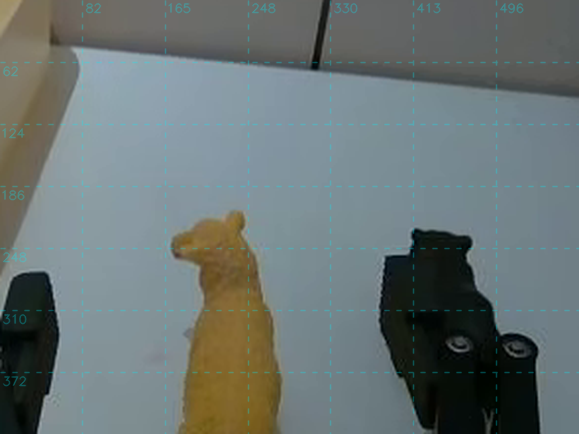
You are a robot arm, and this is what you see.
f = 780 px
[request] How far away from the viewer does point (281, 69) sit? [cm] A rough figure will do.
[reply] Approx. 44 centimeters
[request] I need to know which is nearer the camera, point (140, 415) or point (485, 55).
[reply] Point (140, 415)
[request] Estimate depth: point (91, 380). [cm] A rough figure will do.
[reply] Approx. 28 centimeters
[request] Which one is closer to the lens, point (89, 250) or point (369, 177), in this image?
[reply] Point (89, 250)
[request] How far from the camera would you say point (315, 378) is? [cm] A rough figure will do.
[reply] Approx. 29 centimeters
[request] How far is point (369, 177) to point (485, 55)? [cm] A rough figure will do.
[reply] Approx. 12 centimeters
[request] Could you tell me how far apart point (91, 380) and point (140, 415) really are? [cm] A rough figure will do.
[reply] Approx. 2 centimeters
